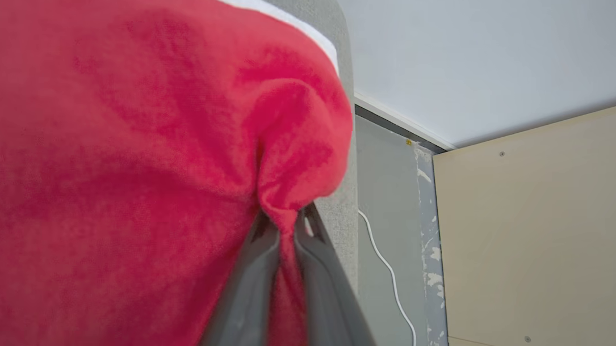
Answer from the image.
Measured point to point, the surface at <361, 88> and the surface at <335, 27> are 41.3 cm apart.
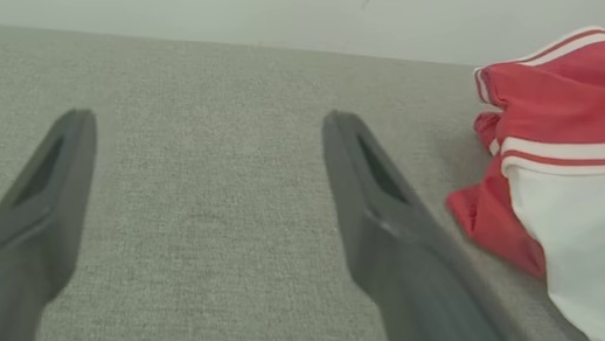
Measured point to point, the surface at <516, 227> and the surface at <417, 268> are 23.4 cm apart.
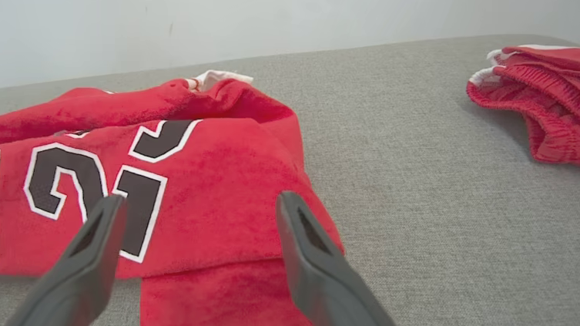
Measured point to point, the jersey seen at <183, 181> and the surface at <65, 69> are 59.4 cm apart.
